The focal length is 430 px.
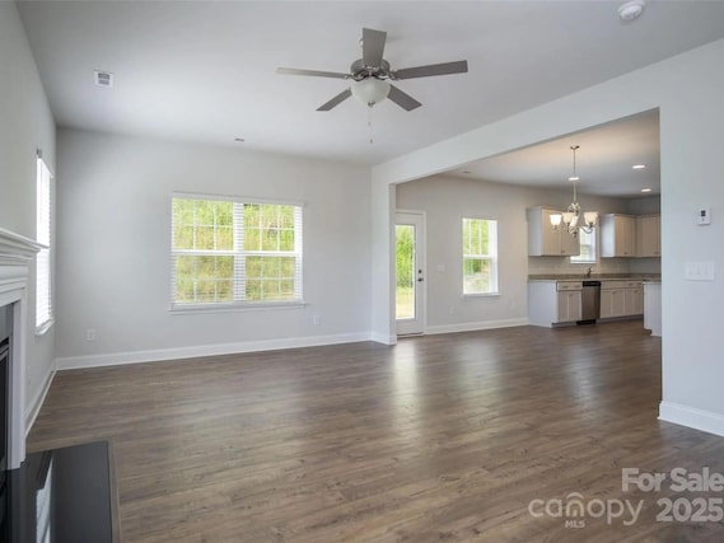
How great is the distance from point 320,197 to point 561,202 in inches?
227

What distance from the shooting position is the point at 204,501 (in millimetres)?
2134

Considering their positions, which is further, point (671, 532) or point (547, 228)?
point (547, 228)

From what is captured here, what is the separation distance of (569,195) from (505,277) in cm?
260

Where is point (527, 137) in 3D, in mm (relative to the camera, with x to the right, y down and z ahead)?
(1678, -1359, 4449)

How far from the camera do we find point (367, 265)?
6910 mm

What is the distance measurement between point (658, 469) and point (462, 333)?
505 cm

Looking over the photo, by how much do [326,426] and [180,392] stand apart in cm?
166

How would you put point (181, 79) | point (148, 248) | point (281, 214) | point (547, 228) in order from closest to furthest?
point (181, 79) < point (148, 248) < point (281, 214) < point (547, 228)

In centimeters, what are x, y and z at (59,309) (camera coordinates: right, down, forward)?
(-344, 43, 476)

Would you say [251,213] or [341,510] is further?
[251,213]

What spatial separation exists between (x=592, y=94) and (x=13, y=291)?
447 centimetres

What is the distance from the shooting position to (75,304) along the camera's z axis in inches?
191

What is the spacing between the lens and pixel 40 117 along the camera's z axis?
3584 millimetres

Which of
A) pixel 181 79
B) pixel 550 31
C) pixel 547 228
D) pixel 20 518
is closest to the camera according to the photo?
pixel 20 518

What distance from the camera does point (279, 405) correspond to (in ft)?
11.9

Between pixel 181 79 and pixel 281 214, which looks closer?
pixel 181 79

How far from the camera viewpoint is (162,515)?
200 centimetres

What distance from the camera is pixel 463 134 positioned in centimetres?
519

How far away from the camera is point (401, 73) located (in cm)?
280

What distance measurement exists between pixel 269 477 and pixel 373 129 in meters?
3.86

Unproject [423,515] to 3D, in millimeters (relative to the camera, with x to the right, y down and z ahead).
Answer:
(285, 1146, 2032)

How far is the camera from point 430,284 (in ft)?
25.2
